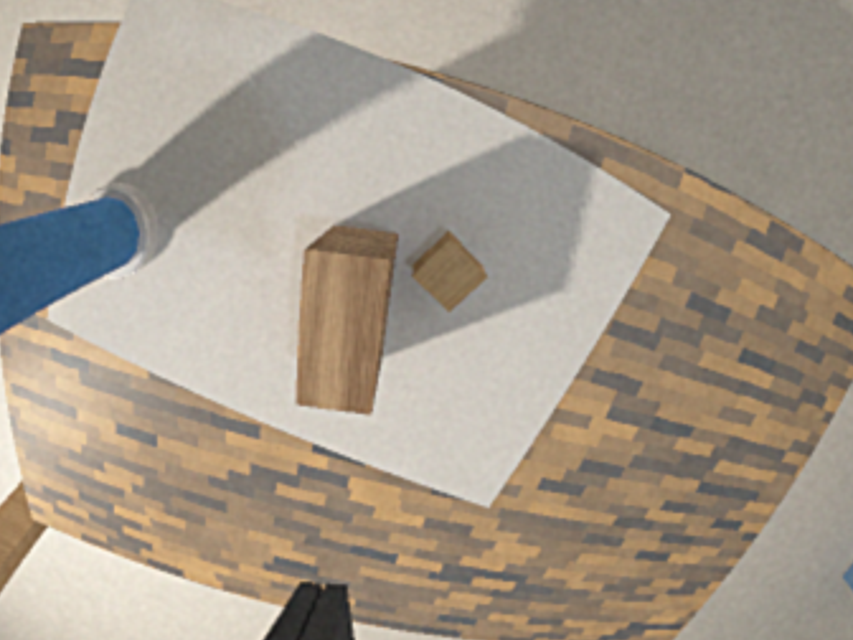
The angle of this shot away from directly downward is 19°.
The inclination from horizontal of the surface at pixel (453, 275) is 0°.
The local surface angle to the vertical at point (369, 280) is 90°.
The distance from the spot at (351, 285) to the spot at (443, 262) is 89 mm.
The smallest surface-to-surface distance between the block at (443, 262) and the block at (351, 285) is 16 mm.
